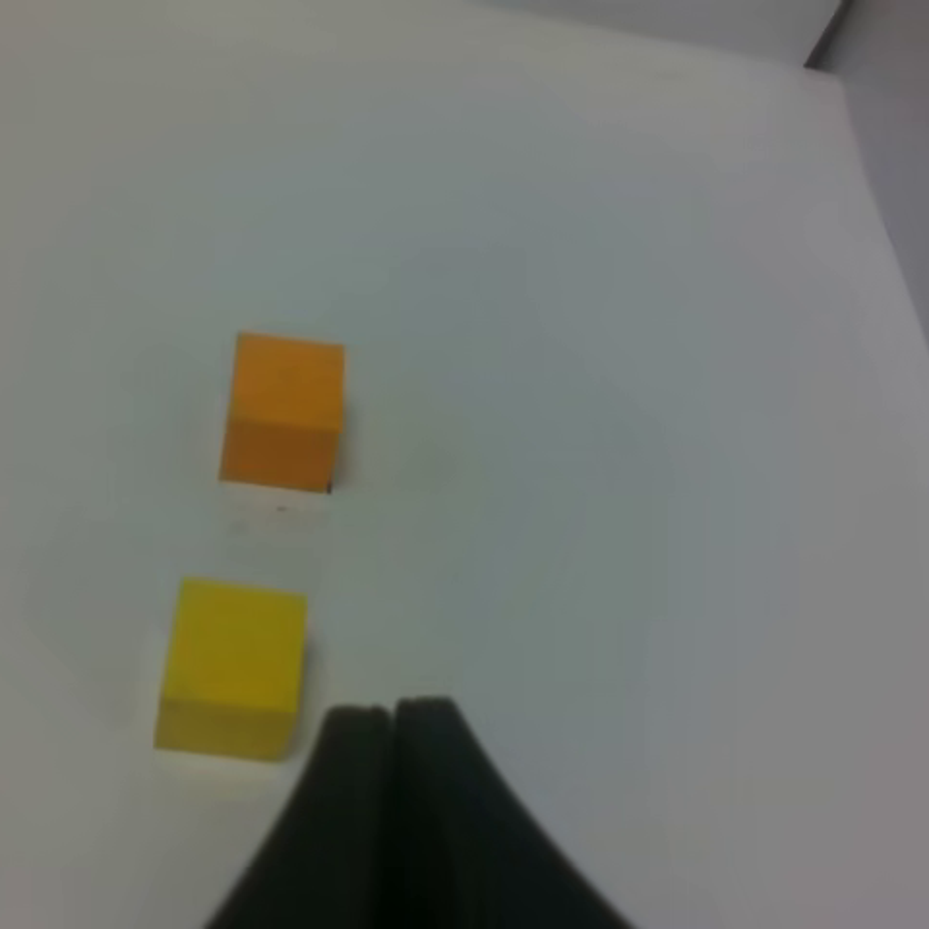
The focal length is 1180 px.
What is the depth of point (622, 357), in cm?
53.0
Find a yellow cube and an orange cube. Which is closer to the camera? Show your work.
Yellow cube: at (233, 664), depth: about 35.8 cm
Orange cube: at (283, 407), depth: about 41.7 cm
Comparison: 35.8 < 41.7
Answer: yellow cube
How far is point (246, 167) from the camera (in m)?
0.559
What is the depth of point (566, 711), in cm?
41.3
